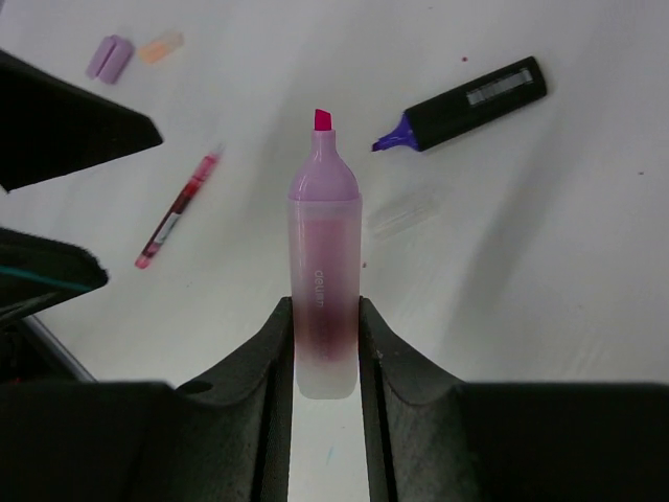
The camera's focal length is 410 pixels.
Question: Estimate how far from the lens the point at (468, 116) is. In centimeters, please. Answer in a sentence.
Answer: The camera's distance to the point at (468, 116) comes out to 22.5 cm.

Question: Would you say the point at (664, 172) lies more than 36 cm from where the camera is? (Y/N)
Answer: N

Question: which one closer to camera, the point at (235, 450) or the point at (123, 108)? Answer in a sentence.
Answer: Of the point at (235, 450) and the point at (123, 108), the one in front from the camera's view is the point at (235, 450).

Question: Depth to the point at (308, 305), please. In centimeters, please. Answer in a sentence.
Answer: The range from the camera to the point at (308, 305) is 13.4 cm.

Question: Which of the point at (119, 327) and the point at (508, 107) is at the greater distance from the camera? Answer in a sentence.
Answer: Measured from the camera, the farther of the point at (119, 327) and the point at (508, 107) is the point at (119, 327).

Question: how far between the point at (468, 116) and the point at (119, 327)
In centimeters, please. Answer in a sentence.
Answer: Between the point at (468, 116) and the point at (119, 327), the distance is 32.0 cm.

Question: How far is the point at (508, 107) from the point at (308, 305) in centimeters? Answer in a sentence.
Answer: The point at (508, 107) and the point at (308, 305) sit about 16.4 cm from each other.

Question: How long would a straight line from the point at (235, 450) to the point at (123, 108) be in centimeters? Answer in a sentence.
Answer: As the crow flies, the point at (235, 450) to the point at (123, 108) is 15.9 cm.

